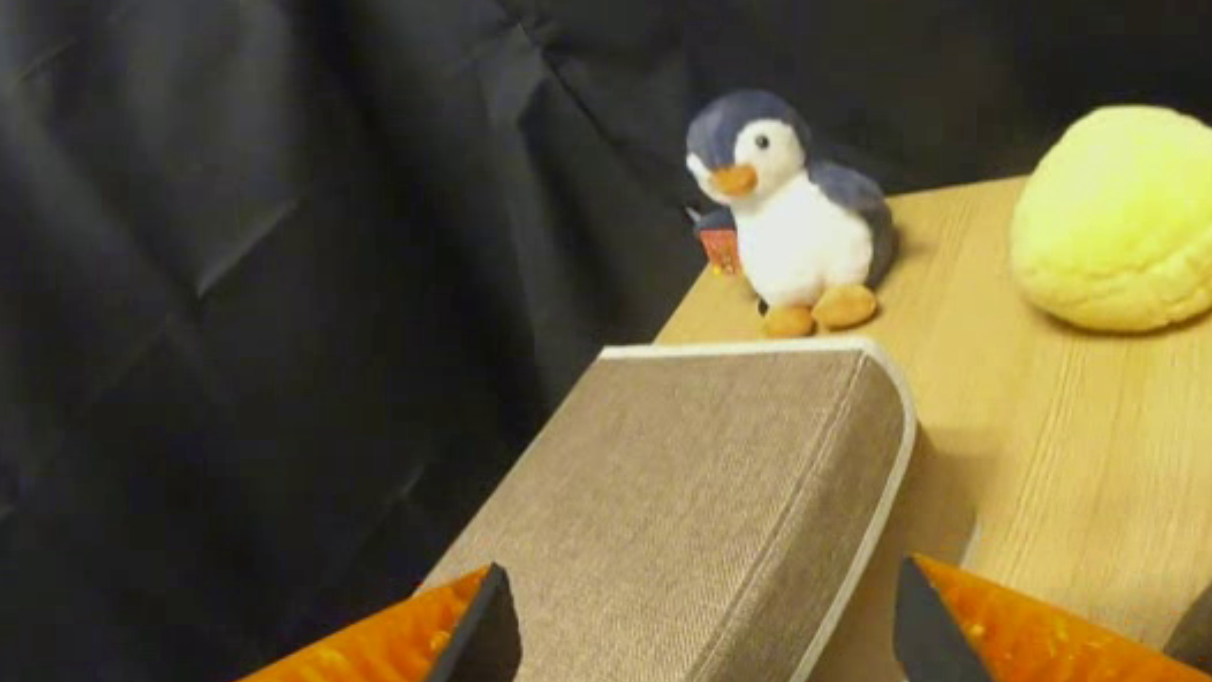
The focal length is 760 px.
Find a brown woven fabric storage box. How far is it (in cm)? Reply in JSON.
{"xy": [676, 521], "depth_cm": 32.1}
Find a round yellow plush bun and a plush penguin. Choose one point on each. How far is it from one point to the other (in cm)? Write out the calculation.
Round yellow plush bun: at (1137, 199), depth ≈ 42.0 cm
Plush penguin: at (809, 206), depth ≈ 62.9 cm
Offset across the image ≈ 18.4 cm
Depth offset = 62.9 - 42.0 = 20.9 cm
Distance = √(offset across the image² + depth offset²) = √(18.4² + 20.9²) = 27.8 cm
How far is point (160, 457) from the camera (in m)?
0.740
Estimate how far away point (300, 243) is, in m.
0.898
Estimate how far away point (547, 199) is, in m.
1.090
